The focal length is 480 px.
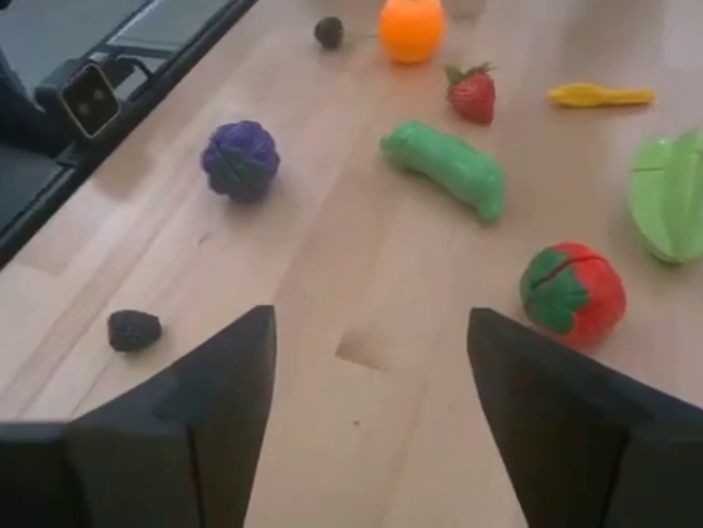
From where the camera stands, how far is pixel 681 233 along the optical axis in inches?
9.48

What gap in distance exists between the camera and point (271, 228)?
0.298 metres

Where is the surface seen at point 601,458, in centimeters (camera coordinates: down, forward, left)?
(2.7, 6.8, -3.5)

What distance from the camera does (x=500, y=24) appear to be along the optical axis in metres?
0.415

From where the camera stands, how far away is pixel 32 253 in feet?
1.003

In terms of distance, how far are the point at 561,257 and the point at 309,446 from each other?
0.143 metres

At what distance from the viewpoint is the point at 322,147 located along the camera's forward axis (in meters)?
0.341

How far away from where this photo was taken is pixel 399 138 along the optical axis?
0.303m

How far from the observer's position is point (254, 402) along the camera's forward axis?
3.25 inches

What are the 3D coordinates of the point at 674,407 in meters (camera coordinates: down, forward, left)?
(0.020, 0.069, -0.045)

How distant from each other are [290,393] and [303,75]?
27.6 cm

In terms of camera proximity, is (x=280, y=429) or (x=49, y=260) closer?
(x=280, y=429)

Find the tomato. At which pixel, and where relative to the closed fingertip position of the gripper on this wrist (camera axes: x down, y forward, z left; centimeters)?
(574,294), offset (-0.5, 10.1, -9.2)

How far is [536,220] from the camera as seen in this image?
0.284 meters

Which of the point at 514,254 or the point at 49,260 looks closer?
the point at 514,254

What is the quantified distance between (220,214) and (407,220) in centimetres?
12.2

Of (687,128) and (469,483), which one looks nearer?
(469,483)

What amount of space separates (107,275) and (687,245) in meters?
0.319
